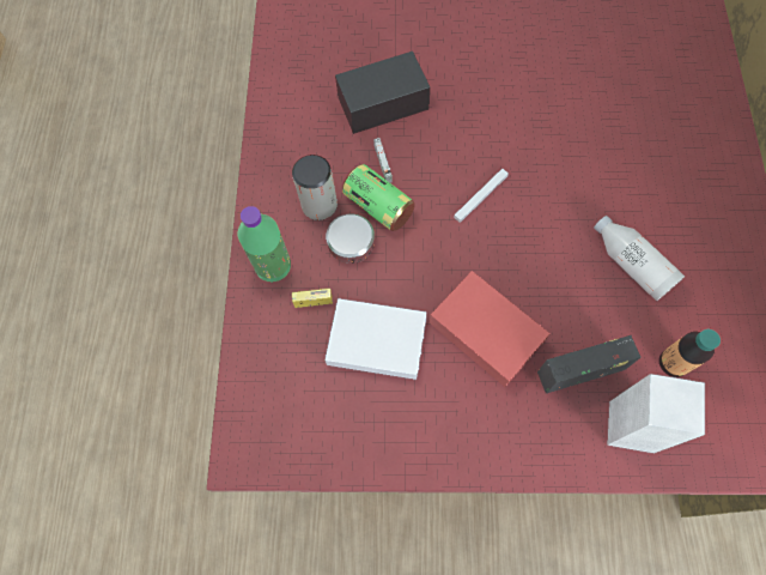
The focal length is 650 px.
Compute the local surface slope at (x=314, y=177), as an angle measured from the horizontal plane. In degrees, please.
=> approx. 1 deg
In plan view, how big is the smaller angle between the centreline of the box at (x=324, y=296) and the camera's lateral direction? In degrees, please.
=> approx. 6 deg
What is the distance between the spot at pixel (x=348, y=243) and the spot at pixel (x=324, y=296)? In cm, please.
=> approx. 10.4 centimeters
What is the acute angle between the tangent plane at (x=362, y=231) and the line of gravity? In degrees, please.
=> approx. 90 deg
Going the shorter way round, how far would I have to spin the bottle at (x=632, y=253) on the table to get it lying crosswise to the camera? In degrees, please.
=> approx. 51 deg
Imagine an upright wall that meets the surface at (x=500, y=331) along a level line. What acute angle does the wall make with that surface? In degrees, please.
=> approx. 90 deg
